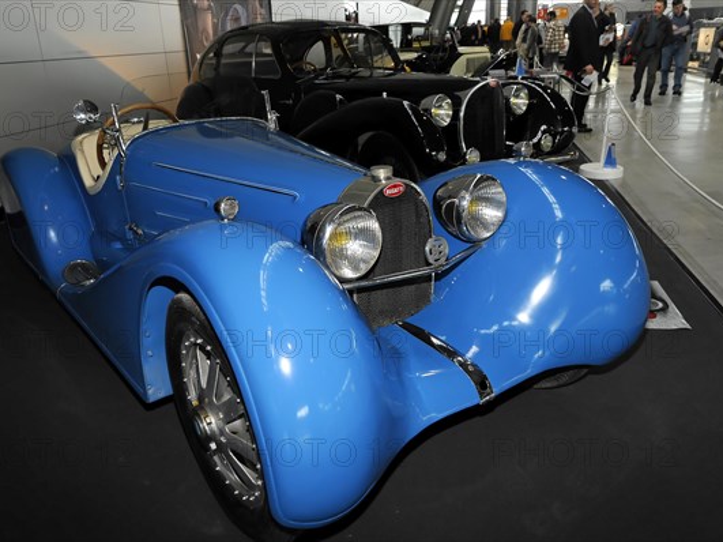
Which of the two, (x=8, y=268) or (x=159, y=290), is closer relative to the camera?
(x=159, y=290)

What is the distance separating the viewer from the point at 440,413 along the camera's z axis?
1.71 meters

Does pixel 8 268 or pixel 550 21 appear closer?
pixel 8 268

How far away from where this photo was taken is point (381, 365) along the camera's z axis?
1565 millimetres

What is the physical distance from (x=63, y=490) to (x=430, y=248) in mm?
1543

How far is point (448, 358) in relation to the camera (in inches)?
73.7

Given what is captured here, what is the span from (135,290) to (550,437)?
1.63 metres

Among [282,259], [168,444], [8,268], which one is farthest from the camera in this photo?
[8,268]

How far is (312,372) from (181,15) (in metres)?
8.04

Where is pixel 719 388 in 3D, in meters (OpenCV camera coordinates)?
(1.53, 0.50, 2.49)

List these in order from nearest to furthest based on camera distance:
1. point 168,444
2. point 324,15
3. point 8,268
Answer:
point 168,444, point 8,268, point 324,15

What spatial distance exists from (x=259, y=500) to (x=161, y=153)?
1.72m

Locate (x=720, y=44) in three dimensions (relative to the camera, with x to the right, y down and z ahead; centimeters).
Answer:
(610, -385, 989)

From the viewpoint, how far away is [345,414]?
1.42 meters

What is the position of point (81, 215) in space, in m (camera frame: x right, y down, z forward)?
(-1.59, -0.31, 3.27)

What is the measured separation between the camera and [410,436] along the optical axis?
165cm

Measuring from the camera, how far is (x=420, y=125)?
4.14m

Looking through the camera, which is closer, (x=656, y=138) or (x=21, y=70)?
(x=21, y=70)

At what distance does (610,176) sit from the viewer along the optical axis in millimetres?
5649

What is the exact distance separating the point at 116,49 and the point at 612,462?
22.4 feet

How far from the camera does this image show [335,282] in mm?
1596

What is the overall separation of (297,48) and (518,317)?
425 cm

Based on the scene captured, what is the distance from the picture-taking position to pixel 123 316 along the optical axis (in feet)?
6.72
